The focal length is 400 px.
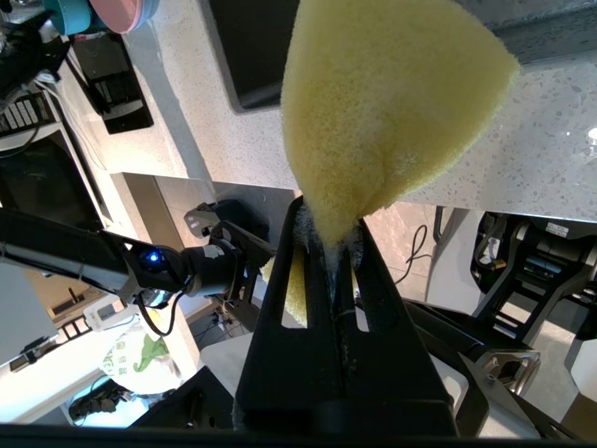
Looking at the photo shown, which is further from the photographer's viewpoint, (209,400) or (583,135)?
(209,400)

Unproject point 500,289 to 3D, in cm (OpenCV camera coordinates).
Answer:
(47.4, 15.3, 95.6)

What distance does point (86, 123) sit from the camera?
1121mm

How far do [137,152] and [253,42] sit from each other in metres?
0.47

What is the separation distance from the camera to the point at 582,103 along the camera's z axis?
23.7cm

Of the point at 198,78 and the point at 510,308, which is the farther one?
the point at 510,308

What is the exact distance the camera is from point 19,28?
682 mm

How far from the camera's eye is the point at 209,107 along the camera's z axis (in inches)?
22.14

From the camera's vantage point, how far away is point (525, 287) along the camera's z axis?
3.119ft

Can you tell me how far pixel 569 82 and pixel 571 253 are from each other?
829mm

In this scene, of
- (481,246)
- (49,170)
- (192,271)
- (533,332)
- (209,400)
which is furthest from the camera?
(49,170)

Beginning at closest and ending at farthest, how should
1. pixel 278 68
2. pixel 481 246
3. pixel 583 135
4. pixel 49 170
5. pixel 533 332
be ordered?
1. pixel 583 135
2. pixel 278 68
3. pixel 533 332
4. pixel 481 246
5. pixel 49 170

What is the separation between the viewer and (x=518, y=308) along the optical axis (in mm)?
933

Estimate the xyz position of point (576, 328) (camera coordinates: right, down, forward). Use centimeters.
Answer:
(70.7, 26.8, 103.9)

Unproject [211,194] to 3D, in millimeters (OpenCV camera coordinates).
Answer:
(-592, -201, 2676)

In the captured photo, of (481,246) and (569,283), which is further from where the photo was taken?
(481,246)

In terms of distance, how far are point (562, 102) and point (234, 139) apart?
1.288 feet

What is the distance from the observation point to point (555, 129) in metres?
0.25

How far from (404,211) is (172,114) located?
1039mm

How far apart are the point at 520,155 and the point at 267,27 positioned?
0.39 meters

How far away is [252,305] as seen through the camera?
26.54 inches

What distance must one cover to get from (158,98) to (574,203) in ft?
2.05

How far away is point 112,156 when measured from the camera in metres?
1.06
